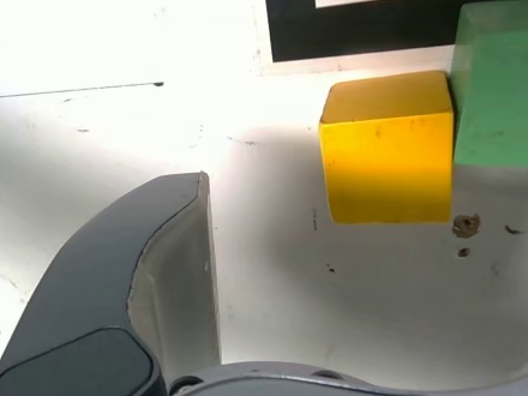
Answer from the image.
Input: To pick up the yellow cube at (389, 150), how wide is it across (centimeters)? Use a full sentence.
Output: To fit around the yellow cube at (389, 150), the fingers should spread 4.0 centimeters.
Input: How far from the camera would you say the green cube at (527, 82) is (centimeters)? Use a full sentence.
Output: In camera coordinates, the green cube at (527, 82) has a depth of 12.8 centimeters.
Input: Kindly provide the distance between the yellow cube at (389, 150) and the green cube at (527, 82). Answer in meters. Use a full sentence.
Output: Measured in 3D, the distance from the yellow cube at (389, 150) to the green cube at (527, 82) is 0.040 meters.
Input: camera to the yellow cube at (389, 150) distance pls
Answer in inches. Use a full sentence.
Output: The yellow cube at (389, 150) is at a depth of 5.9 inches.
